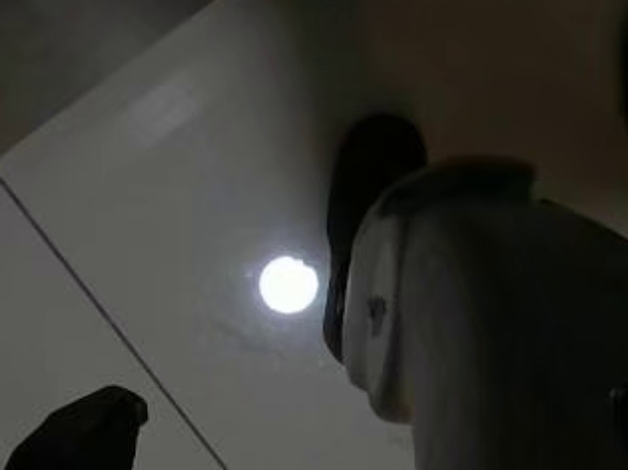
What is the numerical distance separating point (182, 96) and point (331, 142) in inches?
4.42

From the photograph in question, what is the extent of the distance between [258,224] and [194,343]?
0.107 m

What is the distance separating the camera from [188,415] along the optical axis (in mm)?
637

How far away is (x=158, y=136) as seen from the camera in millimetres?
598

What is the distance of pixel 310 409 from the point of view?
641 mm

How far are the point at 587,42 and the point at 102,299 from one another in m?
0.404

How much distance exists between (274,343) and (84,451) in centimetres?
54.8

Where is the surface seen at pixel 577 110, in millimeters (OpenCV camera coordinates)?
(194, -91, 601)

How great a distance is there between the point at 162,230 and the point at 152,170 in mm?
45

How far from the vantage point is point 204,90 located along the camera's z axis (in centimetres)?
59.2

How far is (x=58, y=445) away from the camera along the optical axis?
3.42 inches

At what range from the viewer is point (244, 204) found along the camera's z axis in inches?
23.99

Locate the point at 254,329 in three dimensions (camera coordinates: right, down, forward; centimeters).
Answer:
(-4.6, 7.4, 62.9)

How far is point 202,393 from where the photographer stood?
2.084 feet

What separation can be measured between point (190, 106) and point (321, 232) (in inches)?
5.23

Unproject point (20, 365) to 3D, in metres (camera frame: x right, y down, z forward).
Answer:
(-0.226, 0.101, 0.623)

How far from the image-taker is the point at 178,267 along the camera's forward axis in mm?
617

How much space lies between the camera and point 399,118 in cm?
59.9
